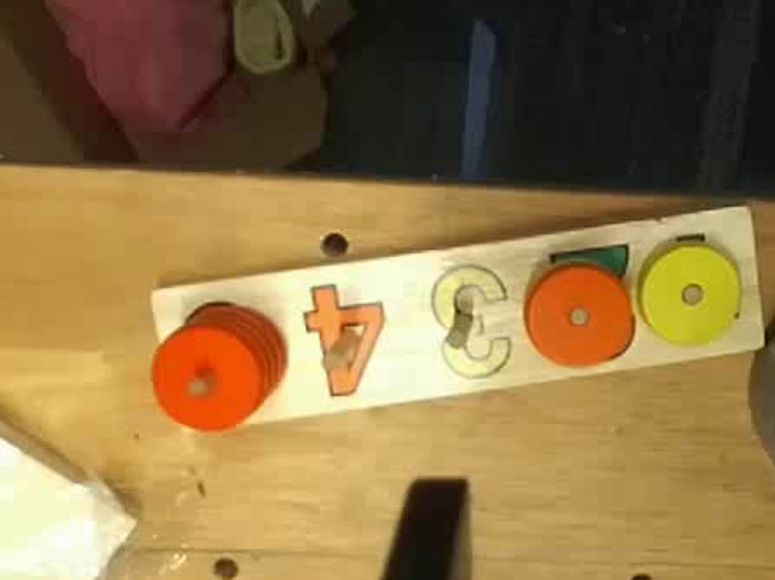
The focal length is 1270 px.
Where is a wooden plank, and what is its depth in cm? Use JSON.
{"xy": [426, 363], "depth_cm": 46.5}
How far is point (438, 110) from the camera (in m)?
1.331
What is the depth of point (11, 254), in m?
0.457
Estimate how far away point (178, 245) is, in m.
0.459
